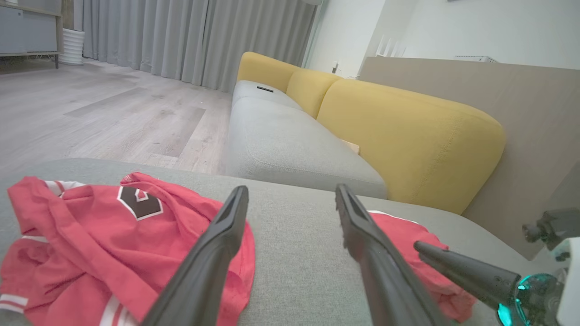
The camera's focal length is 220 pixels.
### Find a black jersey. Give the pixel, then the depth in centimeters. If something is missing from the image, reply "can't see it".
can't see it

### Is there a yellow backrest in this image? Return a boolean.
true

